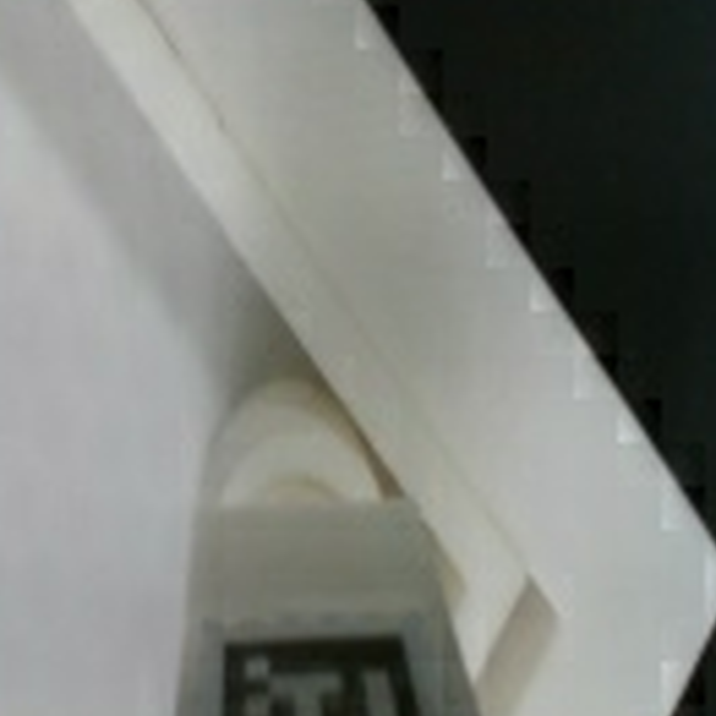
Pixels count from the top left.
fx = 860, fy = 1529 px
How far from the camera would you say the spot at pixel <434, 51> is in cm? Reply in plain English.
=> From the look of it, the spot at pixel <434, 51> is 15 cm from the camera.
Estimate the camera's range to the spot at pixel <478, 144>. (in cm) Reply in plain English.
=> From where the picture was taken, the spot at pixel <478, 144> is about 16 cm away.
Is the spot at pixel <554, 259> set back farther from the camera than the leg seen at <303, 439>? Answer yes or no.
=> Yes.
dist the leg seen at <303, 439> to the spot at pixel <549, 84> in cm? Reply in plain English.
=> A string stretched from the leg seen at <303, 439> to the spot at pixel <549, 84> would measure 6 cm.
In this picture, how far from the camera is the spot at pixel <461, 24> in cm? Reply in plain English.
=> The spot at pixel <461, 24> lies at roughly 15 cm from the camera.
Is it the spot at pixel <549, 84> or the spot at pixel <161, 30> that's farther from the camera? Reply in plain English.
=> Between the spot at pixel <549, 84> and the spot at pixel <161, 30>, the one lying at greater depth is the spot at pixel <549, 84>.
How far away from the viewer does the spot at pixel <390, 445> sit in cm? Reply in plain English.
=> The photo places the spot at pixel <390, 445> at a depth of 13 cm.
